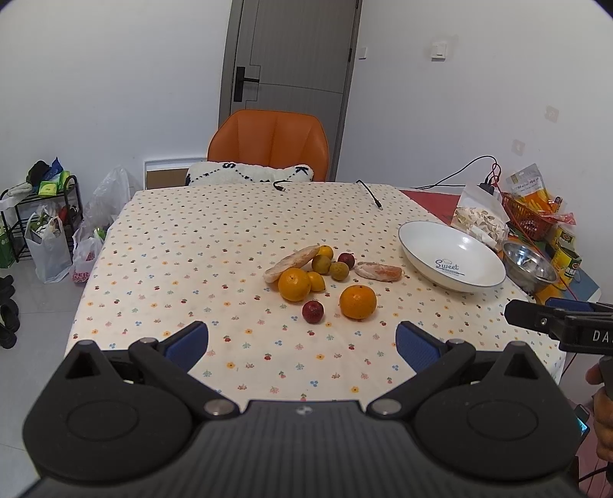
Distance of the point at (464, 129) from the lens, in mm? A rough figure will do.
992
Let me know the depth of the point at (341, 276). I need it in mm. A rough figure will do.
380
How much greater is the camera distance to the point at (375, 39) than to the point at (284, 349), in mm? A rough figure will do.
1104
